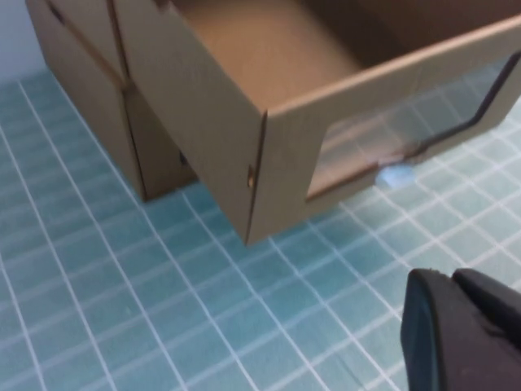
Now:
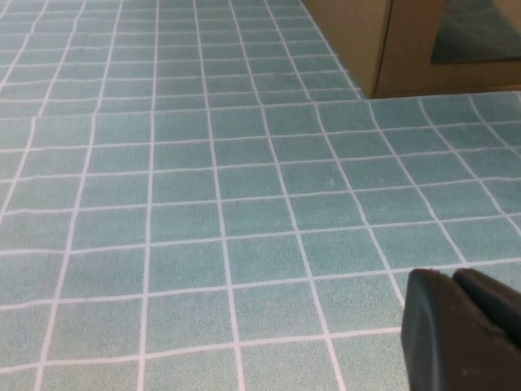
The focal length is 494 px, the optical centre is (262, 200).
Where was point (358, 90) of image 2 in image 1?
[133, 193]
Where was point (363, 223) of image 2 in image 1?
[158, 345]
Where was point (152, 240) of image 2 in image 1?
out of view
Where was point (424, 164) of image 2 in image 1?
[197, 264]
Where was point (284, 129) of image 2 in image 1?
[77, 264]
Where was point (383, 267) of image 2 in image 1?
[178, 384]
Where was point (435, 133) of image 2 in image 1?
[202, 226]
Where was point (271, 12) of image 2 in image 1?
[35, 111]
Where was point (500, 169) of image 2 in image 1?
[251, 250]
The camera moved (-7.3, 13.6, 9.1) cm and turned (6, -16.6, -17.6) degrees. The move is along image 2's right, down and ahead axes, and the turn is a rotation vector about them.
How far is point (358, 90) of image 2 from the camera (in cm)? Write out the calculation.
Same point in image 1: (133, 193)
Lens distortion: small
Corrected for the turn = (133, 193) rotated by (-6, 16.6, 17.6) degrees = (277, 228)
Shift in y = 228 - 90 = 138 px
Pixels from centre = 228 - 200 = 28 px
Depth = (focal length × move down - pixels from centre × move ahead) / shift = (494 × 13.6 - 28 × 9.1) / 138 = (6718.4 - 254.8) / 138 = 6463.6 / 138 = 46.8 cm
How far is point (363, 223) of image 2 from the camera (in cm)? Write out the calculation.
Same point in image 1: (158, 345)
Lens distortion: small
Corrected for the turn = (158, 345) rotated by (-6, 16.6, 17.6) degrees = (253, 380)
Shift in y = 380 - 223 = 157 px
Pixels from centre = 380 - 200 = 180 px
Depth = (focal length × move down - pixels from centre × move ahead) / shift = (494 × 13.6 - 180 × 9.1) / 157 = (6718.4 - 1638) / 157 = 5080.4 / 157 = 32.4 cm
